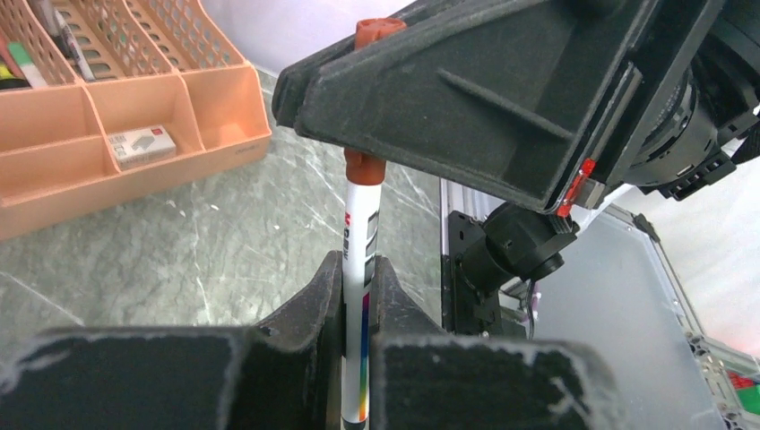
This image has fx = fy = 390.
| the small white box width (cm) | 3.5 |
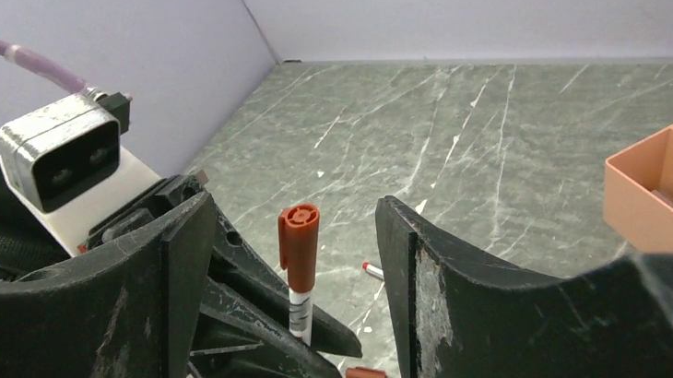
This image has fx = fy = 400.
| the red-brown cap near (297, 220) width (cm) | 1.4 |
